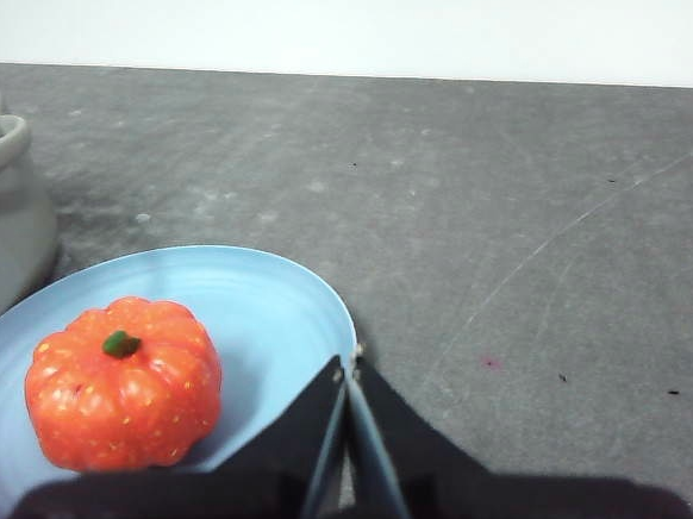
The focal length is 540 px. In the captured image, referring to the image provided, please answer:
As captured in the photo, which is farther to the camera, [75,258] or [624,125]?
[624,125]

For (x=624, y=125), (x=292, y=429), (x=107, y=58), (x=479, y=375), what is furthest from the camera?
(x=107, y=58)

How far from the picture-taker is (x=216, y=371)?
0.24m

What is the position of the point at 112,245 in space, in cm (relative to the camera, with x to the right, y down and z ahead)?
(-17.3, -1.0, 40.0)

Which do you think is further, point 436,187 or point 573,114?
point 573,114

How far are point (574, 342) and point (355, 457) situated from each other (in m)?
0.23

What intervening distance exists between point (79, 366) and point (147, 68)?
2.331 feet

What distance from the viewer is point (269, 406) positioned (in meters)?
0.27

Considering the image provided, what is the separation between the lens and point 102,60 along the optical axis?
83.4 cm

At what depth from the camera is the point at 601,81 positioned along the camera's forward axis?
680mm

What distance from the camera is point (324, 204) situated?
444 millimetres

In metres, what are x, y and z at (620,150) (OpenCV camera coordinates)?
(0.258, -0.102, 0.507)

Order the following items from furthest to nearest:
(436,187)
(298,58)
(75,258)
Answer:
(298,58), (436,187), (75,258)

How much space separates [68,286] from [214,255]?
8.6cm

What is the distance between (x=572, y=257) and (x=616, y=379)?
0.11 m

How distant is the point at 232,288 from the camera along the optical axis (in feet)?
1.11

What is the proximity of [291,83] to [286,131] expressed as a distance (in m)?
0.17

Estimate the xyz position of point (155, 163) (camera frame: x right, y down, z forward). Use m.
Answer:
(-0.184, -0.092, 0.519)

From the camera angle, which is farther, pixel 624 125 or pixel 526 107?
pixel 526 107

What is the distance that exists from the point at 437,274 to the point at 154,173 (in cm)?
29.6

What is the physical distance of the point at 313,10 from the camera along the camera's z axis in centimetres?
71.8

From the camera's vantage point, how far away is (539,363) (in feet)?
0.94

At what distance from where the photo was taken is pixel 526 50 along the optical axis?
0.68 m
